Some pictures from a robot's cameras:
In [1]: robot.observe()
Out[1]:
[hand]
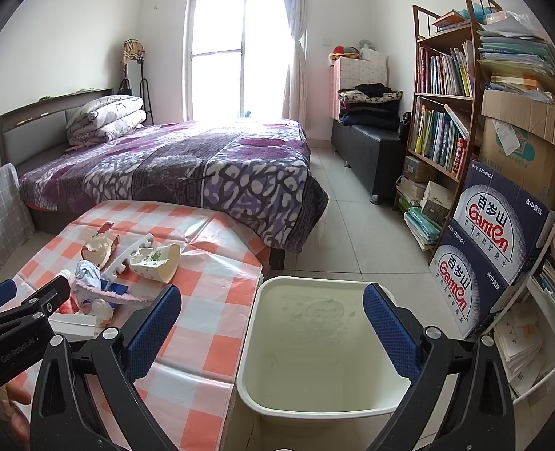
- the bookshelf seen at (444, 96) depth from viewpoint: 24 inches.
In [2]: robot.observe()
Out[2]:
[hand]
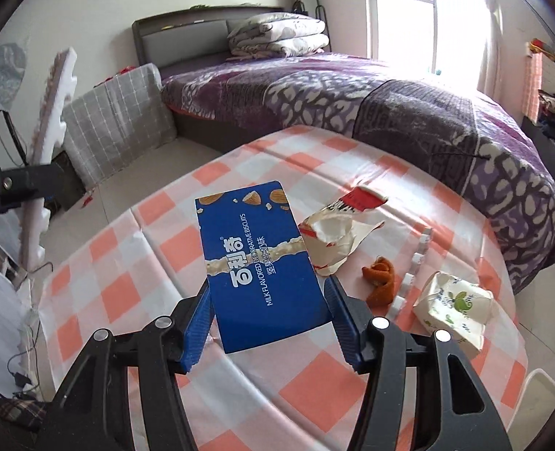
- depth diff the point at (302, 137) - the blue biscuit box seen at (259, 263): 13 inches.
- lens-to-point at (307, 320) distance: 4 inches.
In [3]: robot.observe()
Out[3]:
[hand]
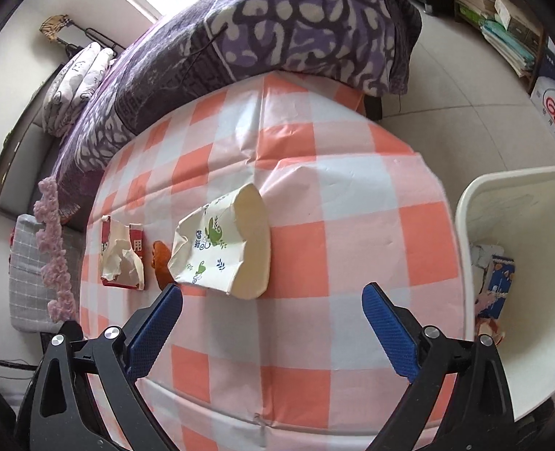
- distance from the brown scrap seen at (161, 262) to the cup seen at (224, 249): 4 inches.
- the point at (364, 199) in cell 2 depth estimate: 8 inches.
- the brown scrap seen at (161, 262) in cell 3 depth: 8 inches.
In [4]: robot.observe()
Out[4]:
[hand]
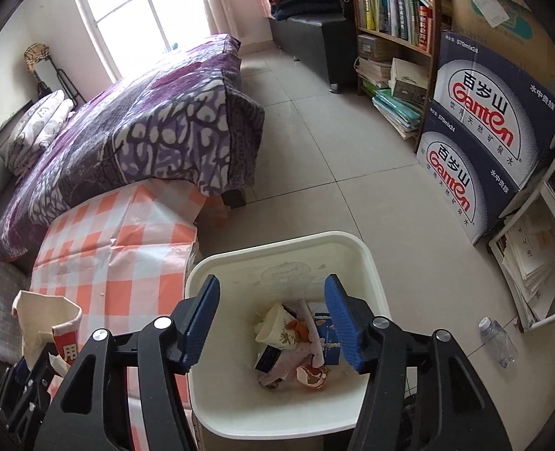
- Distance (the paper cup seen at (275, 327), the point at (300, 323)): 2 inches.
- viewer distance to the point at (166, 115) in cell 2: 42 inches.
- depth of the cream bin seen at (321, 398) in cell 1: 14 inches.
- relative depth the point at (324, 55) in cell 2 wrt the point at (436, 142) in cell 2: 40 inches.
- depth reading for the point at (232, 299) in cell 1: 13 inches.
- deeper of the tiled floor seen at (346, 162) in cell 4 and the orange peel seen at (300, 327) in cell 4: The tiled floor.
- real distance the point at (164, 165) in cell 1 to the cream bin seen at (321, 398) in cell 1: 29 inches.
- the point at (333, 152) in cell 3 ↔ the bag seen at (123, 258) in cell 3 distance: 10 inches.
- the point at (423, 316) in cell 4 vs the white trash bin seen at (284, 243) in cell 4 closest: The white trash bin seen at (284, 243) in cell 4.
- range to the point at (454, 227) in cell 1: 24 inches.
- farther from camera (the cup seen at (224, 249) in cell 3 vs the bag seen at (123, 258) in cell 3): The bag.
